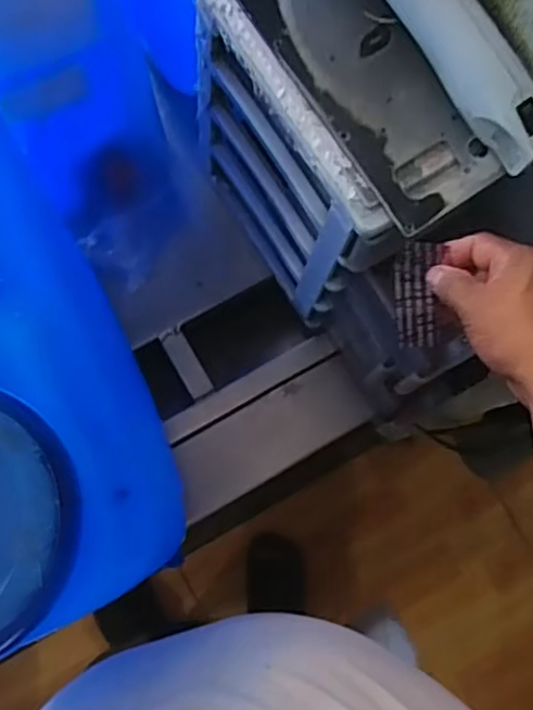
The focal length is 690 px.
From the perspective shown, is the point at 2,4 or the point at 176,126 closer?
the point at 2,4

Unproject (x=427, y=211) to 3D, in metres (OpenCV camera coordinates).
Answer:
(0.113, -0.098, 0.497)

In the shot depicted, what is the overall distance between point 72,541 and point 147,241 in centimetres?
49.6

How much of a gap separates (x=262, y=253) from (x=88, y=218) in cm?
17.5

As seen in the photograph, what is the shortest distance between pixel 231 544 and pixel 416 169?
3.295ft

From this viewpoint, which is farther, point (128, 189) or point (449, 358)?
point (128, 189)

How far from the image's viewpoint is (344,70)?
20.41 inches

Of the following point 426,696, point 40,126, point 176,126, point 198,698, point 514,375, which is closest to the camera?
point 198,698

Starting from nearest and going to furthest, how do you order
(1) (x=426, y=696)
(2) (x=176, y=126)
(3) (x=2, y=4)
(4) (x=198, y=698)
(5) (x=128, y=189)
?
(4) (x=198, y=698), (1) (x=426, y=696), (3) (x=2, y=4), (5) (x=128, y=189), (2) (x=176, y=126)

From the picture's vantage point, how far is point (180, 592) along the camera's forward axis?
132.2 centimetres

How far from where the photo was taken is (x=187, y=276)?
30.29 inches

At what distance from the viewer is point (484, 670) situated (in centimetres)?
128.0

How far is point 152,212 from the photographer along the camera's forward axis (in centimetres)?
72.9

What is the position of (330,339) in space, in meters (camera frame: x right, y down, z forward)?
(0.069, -0.015, 0.745)

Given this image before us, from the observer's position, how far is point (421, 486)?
52.38 inches

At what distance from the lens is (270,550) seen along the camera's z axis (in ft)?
4.25

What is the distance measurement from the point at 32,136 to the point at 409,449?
37.87 inches

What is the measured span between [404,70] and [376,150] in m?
0.07

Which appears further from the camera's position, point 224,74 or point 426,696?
point 224,74

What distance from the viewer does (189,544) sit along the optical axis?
1.32 metres

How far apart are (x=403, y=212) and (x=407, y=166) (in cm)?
3.6

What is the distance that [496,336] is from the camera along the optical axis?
42.9 cm

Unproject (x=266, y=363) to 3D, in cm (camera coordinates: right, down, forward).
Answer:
(0.1, 1.1, 73.8)
